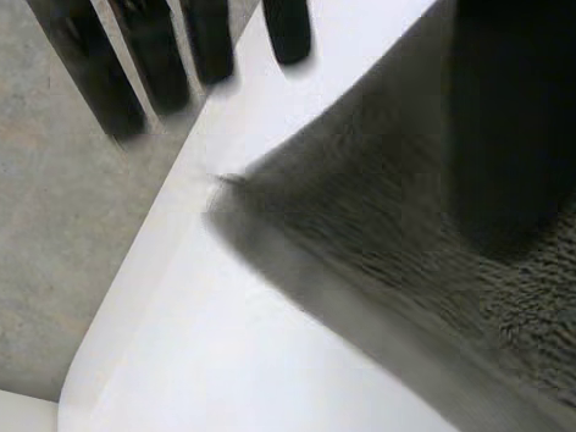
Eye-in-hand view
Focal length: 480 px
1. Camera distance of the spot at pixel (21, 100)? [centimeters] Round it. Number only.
47
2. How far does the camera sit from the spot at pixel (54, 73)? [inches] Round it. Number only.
19
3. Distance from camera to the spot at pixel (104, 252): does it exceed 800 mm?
Nope.
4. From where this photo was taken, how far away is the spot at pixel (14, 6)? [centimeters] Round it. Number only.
45
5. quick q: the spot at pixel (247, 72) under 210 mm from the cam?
Nope.
